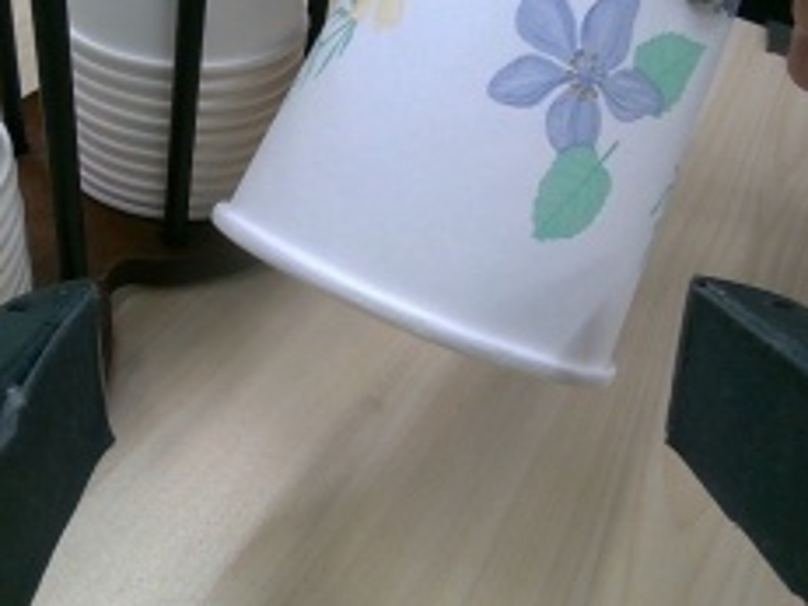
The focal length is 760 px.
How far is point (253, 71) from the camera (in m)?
0.201
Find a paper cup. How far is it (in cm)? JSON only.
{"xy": [456, 187], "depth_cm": 10.0}
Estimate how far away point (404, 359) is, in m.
0.217
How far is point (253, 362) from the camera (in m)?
0.207
